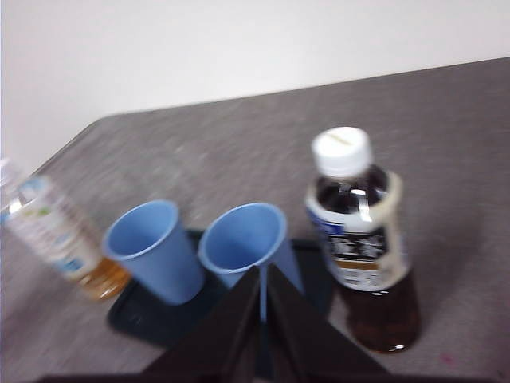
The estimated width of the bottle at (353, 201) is 0.05 meters.
